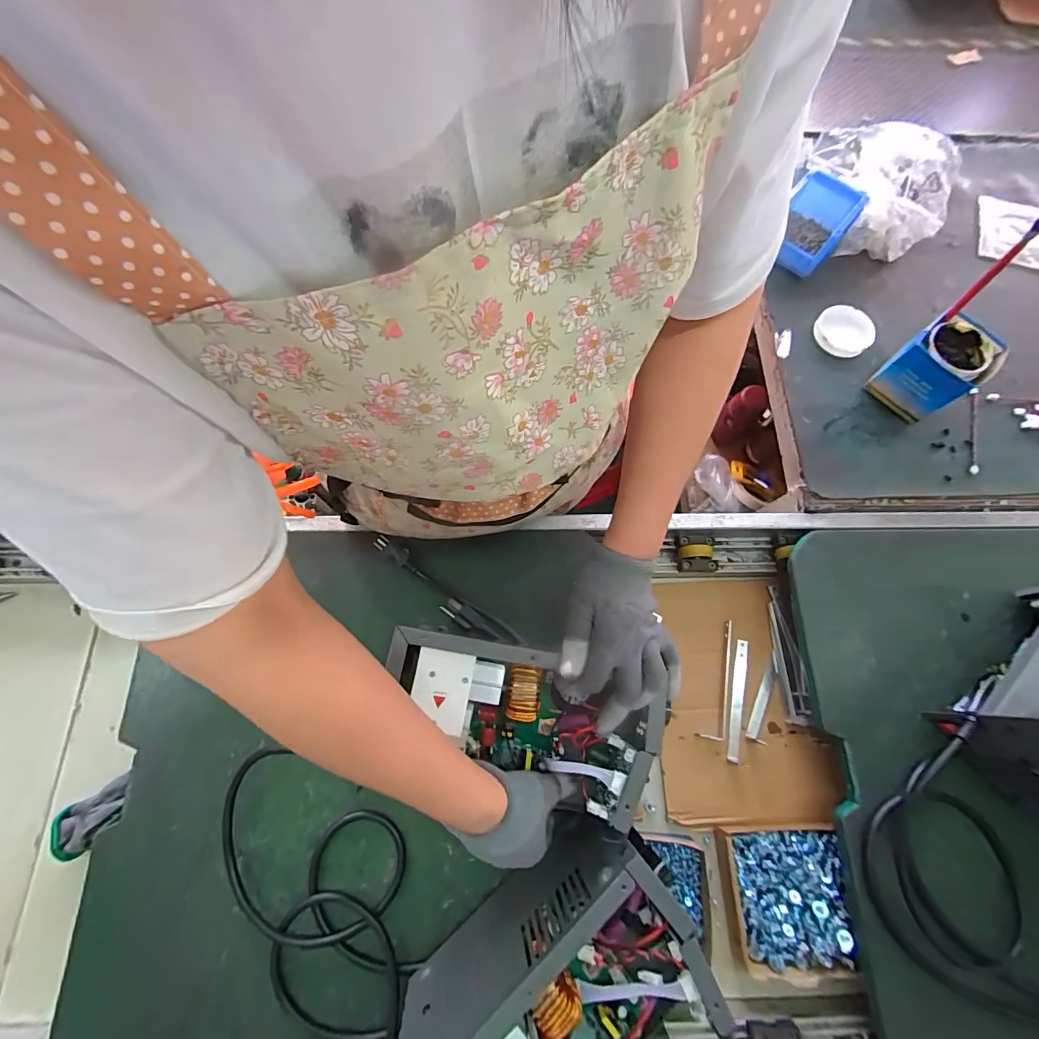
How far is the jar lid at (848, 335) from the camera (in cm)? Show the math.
Edges: (811, 332), (876, 332)
Real size ~ 10.3 cm
Apparent size = 876 - 811 = 65 px
Focal length ~ 460 px
Depth = focal length * real size / apparent size = 460 * 10.3 / 65 = 72.9 cm
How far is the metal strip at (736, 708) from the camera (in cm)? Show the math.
Edges: (742, 640), (732, 763)
Real size ~ 17.4 cm
Apparent size = sqrt((742 - 732)**2 + (763 - 640)**2) = 123 px
Depth = focal length * real size / apparent size = 460 * 17.4 / 123 = 65.1 cm
